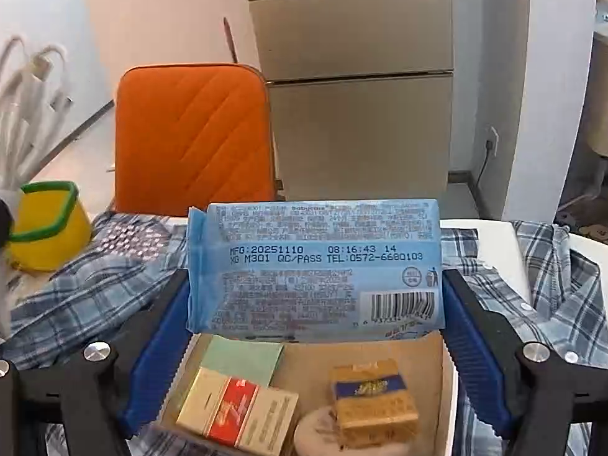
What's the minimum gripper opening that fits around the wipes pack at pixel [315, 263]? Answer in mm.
Best guess: 40 millimetres.
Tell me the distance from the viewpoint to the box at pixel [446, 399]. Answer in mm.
242 millimetres or so.
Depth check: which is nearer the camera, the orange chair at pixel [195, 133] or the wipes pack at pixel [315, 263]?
That's the wipes pack.
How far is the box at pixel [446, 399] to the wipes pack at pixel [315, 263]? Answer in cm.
Approximately 22.7 centimetres.
